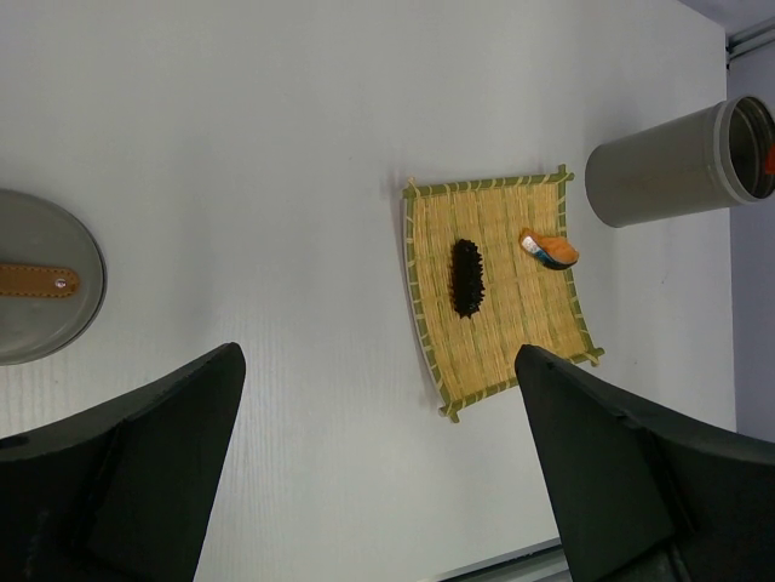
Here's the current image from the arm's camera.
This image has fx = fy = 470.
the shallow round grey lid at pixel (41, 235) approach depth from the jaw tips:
13.5 cm
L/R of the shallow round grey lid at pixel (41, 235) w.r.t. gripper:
Left
